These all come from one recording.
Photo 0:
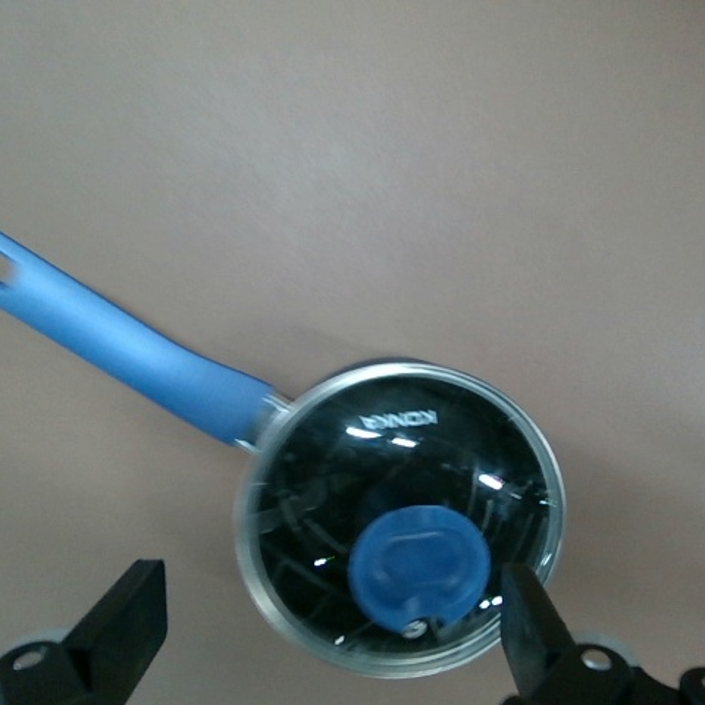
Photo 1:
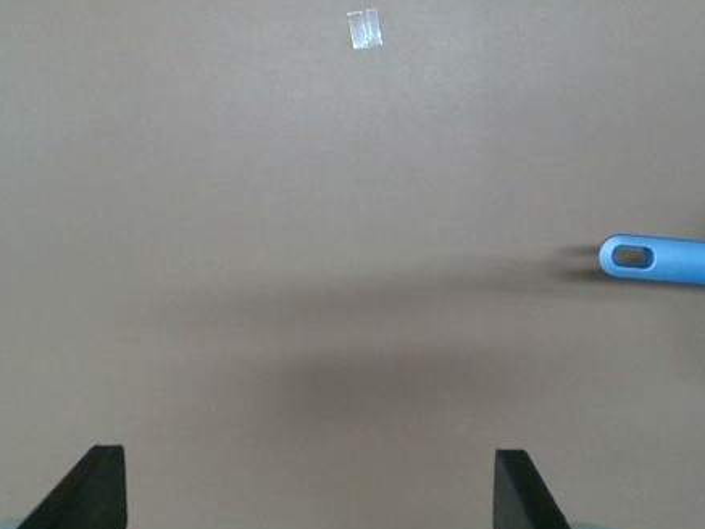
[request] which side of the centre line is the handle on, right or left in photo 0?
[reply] left
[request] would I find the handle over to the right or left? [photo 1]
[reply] right
